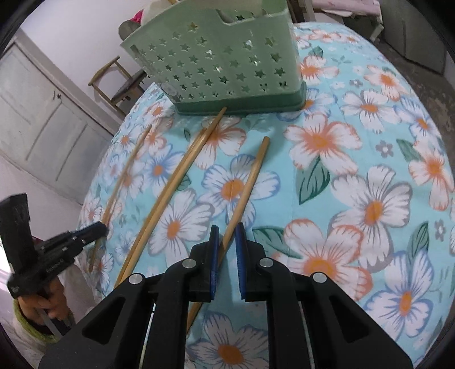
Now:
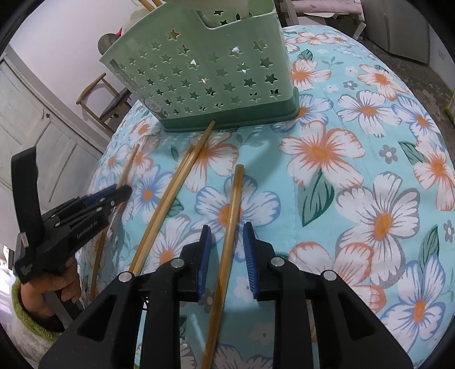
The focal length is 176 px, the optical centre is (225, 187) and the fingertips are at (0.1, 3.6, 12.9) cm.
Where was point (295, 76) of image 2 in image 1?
[305, 71]
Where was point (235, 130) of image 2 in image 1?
[244, 116]
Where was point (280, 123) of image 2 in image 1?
[286, 113]
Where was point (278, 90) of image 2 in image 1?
[286, 83]
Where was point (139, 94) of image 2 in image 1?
[156, 78]
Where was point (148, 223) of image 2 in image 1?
[158, 197]
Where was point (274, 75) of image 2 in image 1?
[283, 68]
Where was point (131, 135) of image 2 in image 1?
[145, 117]
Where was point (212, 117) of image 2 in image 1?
[224, 103]
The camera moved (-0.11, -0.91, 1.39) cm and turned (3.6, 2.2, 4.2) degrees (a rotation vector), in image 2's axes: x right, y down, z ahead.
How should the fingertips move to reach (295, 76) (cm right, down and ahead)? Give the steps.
Same point in image 1: (305, 71)
Lens distortion: too large to triangulate
Estimated depth ~ 17.3 cm
Right of the camera ~ 8.7 cm
Down from the camera ~ -13.8 cm
Offset = (right, down, depth) - fingertips = (8.7, -13.8, 17.3) - (0.1, 3.6, 12.9) = (8.6, -17.4, 4.4) cm
Between the fingers? no
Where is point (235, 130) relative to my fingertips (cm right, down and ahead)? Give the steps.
Same point in image 1: (244, 116)
Lens distortion: small
With the camera's turn undone = (244, 116) rotated by (-3.6, -2.2, -4.2) degrees = (232, 128)
Parallax in x = 232 - 235 = -3 px, too small to triangulate
Estimated depth ~ 16.7 cm
Right of the camera ~ 1.0 cm
Down from the camera ~ -5.7 cm
Offset = (right, down, depth) - fingertips = (1.0, -5.7, 16.7) - (0.1, 3.6, 12.9) = (0.9, -9.3, 3.8) cm
Between the fingers? no
